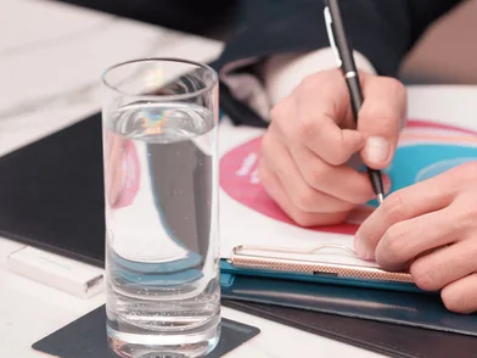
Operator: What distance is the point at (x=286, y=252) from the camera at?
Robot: Roughly 89.8 centimeters.
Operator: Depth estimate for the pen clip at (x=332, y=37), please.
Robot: Maybe 99.7 centimeters.
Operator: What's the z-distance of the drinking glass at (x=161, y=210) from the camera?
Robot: 80.4 centimeters or so.
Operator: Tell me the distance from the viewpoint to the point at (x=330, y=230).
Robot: 94.1 centimeters.
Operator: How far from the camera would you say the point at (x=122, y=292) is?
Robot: Somewhere near 82.5 centimeters.
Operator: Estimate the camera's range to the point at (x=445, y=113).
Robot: That's 108.4 centimeters.
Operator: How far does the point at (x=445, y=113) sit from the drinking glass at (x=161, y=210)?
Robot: Somewhere around 33.0 centimeters.
